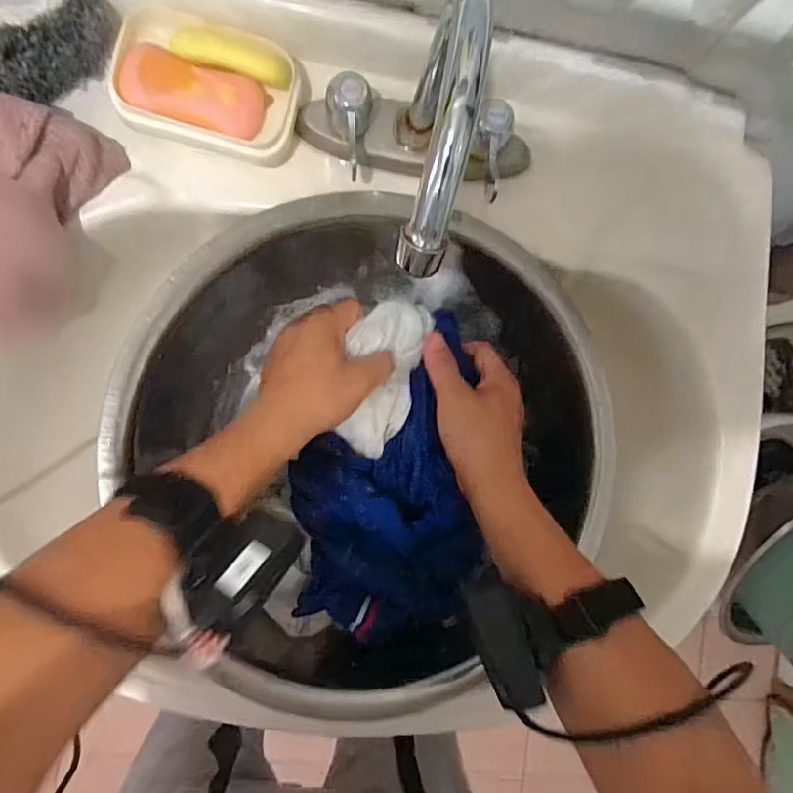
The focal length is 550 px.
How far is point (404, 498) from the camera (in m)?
0.41
